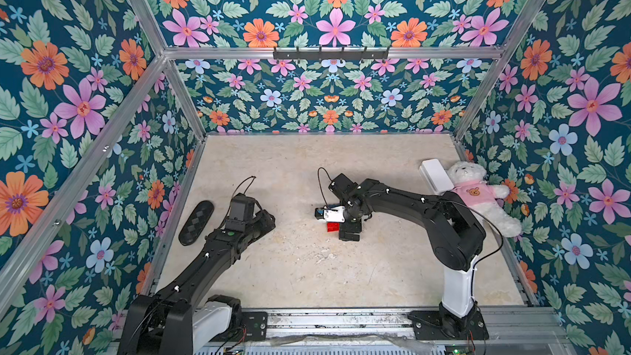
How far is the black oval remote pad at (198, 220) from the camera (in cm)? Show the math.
Physical size ≈ 14.3 cm
Opposite edges: (187, 238), (210, 201)
Size in the image = √((210 - 187)² + (238 - 201)²) = 44 px
Focal length ≈ 270 px
Distance from the camera = focal length × physical size / size in the image = 270 × 14.3 / 44 = 87.8 cm
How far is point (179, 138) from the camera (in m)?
1.097
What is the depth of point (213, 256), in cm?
55.5
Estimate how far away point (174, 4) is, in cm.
83.4
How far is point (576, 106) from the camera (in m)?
0.718
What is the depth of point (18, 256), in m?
0.496
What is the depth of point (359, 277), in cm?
83.8
